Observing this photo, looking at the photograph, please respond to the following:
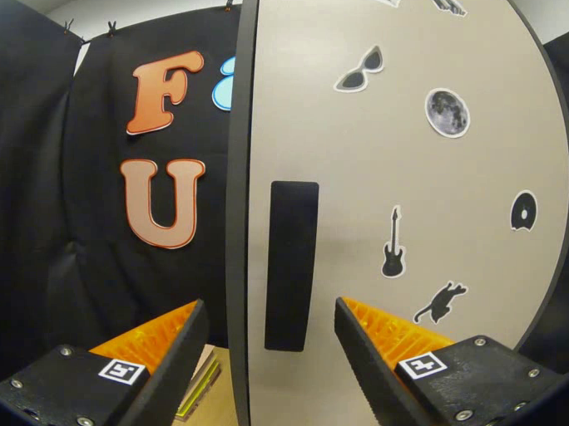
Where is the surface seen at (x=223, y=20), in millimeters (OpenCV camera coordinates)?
(-206, -768, 704)

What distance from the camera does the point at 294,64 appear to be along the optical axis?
0.596 feet

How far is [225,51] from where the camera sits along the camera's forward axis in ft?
2.325

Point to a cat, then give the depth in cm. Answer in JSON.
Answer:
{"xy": [441, 301], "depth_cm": 20.3}

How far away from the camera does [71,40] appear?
2.224 feet

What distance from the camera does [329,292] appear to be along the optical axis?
202 millimetres

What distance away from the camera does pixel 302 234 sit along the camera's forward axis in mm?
172

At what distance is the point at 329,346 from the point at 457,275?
13.0cm

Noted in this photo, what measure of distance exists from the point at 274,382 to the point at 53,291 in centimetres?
99.2

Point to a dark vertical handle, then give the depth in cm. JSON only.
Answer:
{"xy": [291, 266], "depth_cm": 17.5}

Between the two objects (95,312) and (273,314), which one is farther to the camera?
(95,312)

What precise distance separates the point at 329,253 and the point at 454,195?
11.6 centimetres

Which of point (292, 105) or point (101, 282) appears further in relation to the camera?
point (101, 282)

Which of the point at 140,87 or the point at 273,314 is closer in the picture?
the point at 273,314

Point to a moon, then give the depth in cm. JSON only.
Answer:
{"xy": [447, 112], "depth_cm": 18.2}

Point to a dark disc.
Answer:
[523, 210]

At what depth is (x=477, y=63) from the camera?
17.4cm

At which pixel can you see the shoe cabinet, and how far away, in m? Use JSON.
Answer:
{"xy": [398, 213], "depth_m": 0.194}

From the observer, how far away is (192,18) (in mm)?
716

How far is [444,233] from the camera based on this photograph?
0.639 ft

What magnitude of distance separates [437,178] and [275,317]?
17.0 centimetres

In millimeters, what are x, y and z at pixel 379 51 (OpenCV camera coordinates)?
(82, -150, 178)
